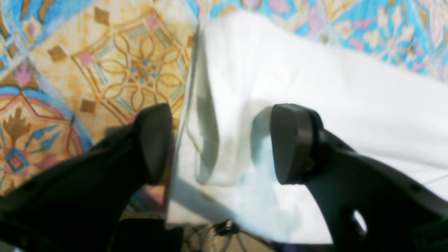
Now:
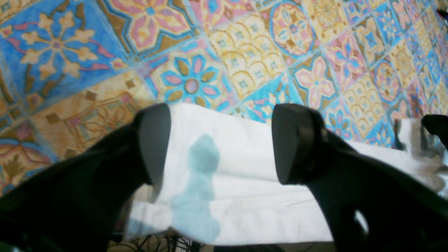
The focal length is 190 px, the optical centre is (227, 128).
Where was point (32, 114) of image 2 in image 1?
[31, 49]
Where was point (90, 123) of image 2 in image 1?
[108, 60]
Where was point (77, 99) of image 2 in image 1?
[84, 22]
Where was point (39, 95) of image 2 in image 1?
[36, 20]
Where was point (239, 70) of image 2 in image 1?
out of view
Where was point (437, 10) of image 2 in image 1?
out of view
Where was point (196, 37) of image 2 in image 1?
out of view
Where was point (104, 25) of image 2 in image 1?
out of view
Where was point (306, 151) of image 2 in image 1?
on the gripper
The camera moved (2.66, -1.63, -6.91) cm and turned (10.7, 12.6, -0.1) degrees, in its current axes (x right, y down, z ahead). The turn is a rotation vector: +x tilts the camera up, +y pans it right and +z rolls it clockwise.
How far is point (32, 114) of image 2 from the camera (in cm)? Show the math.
Match in image 1: (31, 49)
Lens distortion: too large to triangulate
Depth ≈ 15.7 cm
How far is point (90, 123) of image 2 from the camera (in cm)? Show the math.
Match in image 1: (108, 60)
Lens distortion: small
Corrected for the turn = (108, 60) rotated by (-10.7, -12.6, 0.1) degrees = (49, 89)
Disparity in x = 49 − 90 = -41 px
Pixels from centre = 49 − 227 = -178 px
Depth = (focal length × move right − pixels from centre × move ahead) / disparity = (190 × 2.66 − (-178) × (-6.91)) / (-41) = (505.4 − 1229.98) / (-41) = -724.58 / (-41) = 17.7 cm
